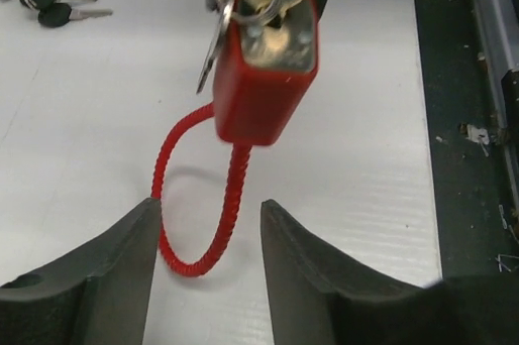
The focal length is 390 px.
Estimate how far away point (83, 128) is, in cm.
23.0
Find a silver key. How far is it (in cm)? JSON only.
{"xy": [228, 3], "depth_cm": 7.7}
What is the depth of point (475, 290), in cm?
3.5
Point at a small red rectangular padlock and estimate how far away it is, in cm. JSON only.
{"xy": [269, 64], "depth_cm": 7.6}
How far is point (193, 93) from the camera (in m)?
0.23
